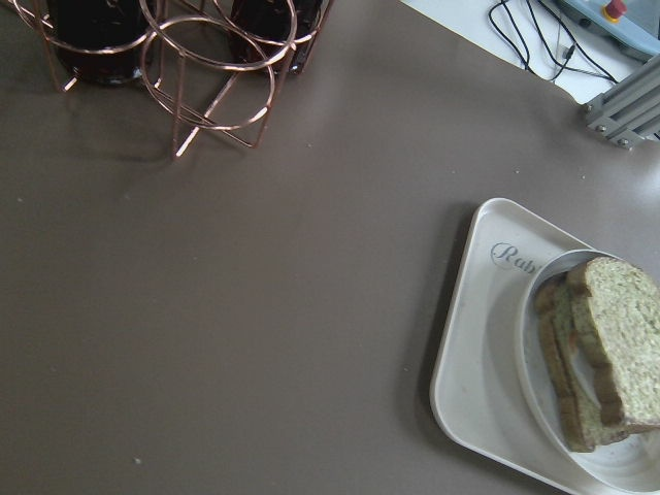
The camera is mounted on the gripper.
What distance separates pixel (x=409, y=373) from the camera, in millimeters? Approximately 362 millimeters.
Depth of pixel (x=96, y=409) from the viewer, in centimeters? Approximately 28.5 centimeters.
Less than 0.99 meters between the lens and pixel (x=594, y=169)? Yes.
